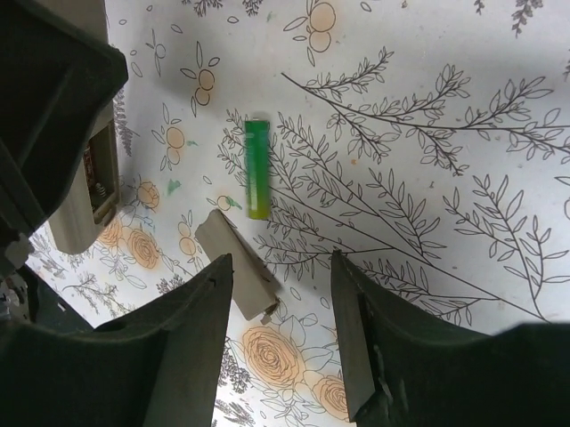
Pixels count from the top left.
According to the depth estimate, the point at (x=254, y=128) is 14.7 cm from the camera.
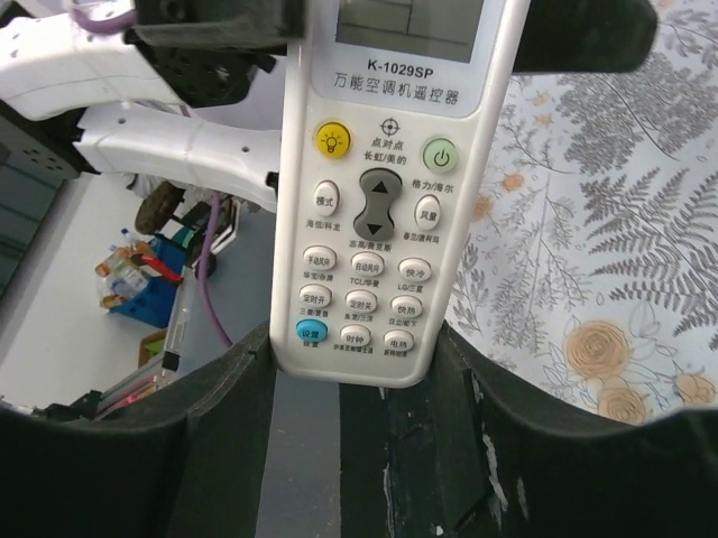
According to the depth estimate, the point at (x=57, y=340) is 203.6 cm from the camera.
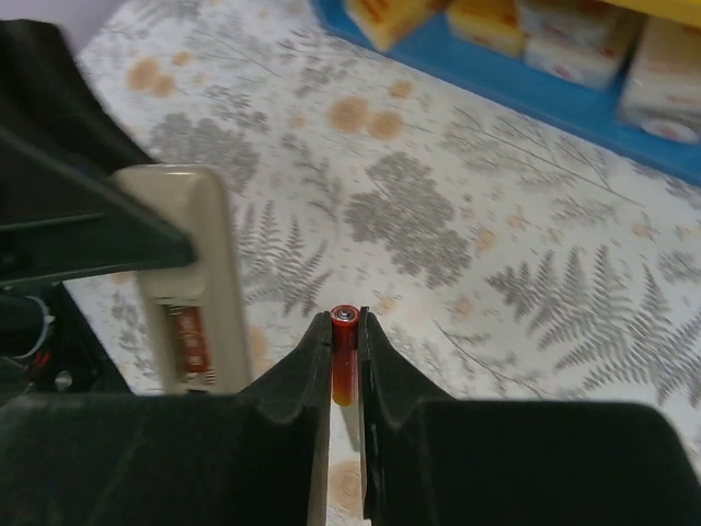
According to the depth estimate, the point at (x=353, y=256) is 37.5 cm from the camera.
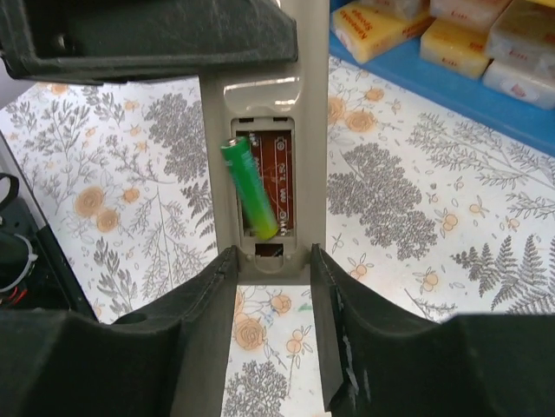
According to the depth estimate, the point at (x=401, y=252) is 31.2 cm from the camera.
